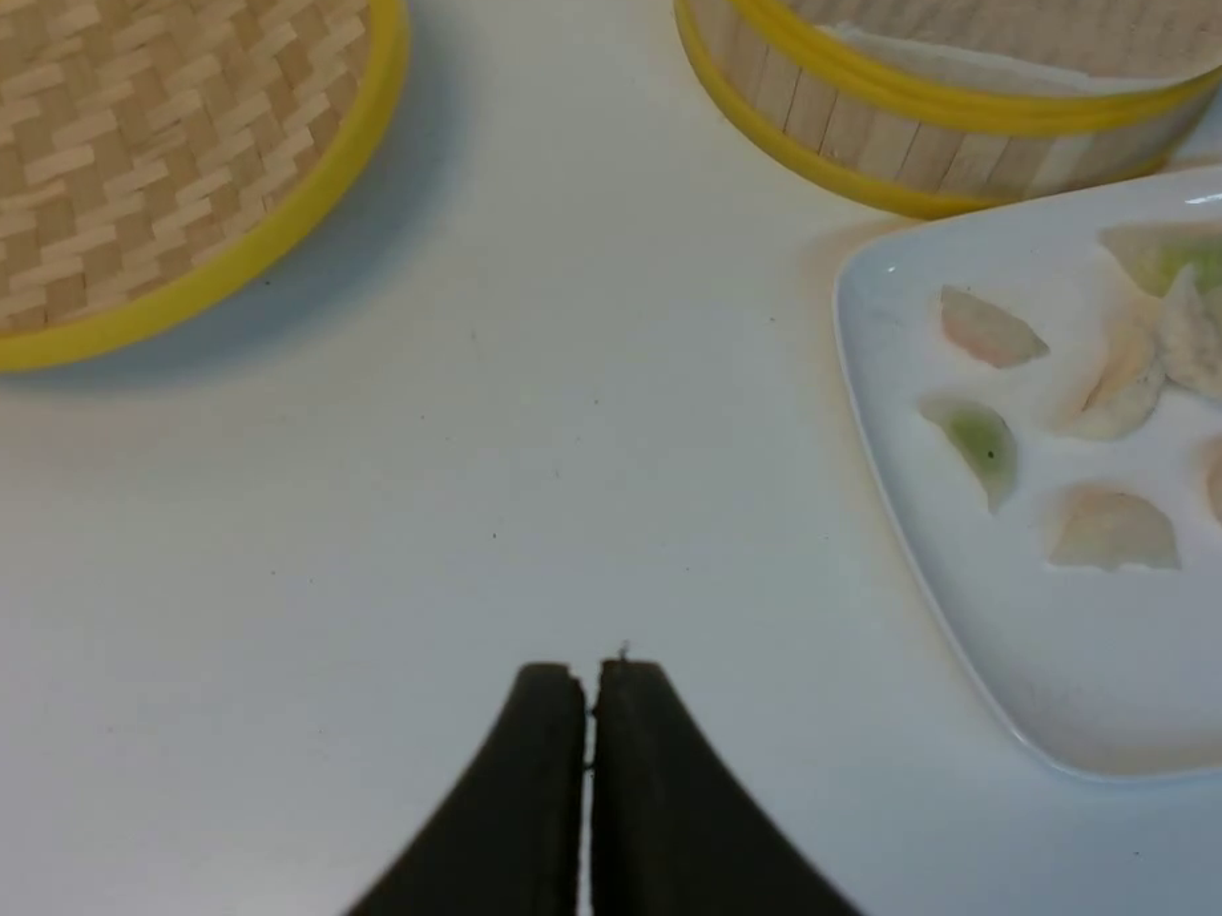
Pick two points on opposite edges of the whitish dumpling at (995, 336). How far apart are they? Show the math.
Actual span ≈ 4.4 cm
Edges: (940, 309), (1036, 357)
Span in pixels = √((1036 − 940)² + (357 − 309)²) = 107 px
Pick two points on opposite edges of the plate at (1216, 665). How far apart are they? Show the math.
Actual span ≈ 24.3 cm
Edges: (1095, 189), (1214, 767)
Span in pixels = √((1214 − 1095)² + (767 − 189)²) = 590 px
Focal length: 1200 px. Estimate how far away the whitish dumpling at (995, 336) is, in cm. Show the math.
Distance = focal length × actual span / span in pixels = 1200 × 4.4 / 107 = 49.3 cm
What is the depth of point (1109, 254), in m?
0.521
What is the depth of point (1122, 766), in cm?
42.7
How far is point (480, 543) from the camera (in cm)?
46.2
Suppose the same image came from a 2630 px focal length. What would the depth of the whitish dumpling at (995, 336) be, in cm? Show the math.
Distance = focal length × actual span / span in pixels = 2630 × 4.4 / 107 = 108.1 cm
